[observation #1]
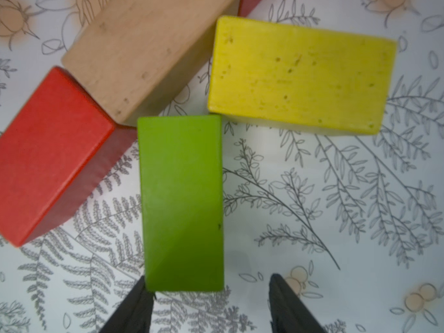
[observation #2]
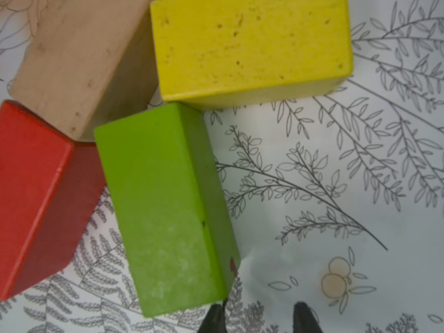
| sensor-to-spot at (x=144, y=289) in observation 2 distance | 0.094 metres |
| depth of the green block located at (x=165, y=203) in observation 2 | 0.091 metres |
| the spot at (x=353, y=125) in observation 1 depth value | 0.077 metres |
